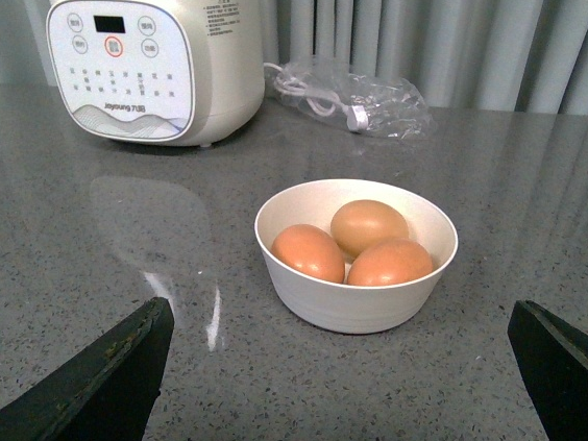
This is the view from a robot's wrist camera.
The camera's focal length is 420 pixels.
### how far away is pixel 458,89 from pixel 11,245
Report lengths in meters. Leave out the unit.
0.620

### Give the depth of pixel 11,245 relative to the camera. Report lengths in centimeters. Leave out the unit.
30.9

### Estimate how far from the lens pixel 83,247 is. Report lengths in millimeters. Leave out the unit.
308

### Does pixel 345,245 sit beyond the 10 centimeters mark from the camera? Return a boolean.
true

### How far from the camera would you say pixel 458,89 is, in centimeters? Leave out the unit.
64.6

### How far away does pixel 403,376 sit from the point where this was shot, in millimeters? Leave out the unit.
213

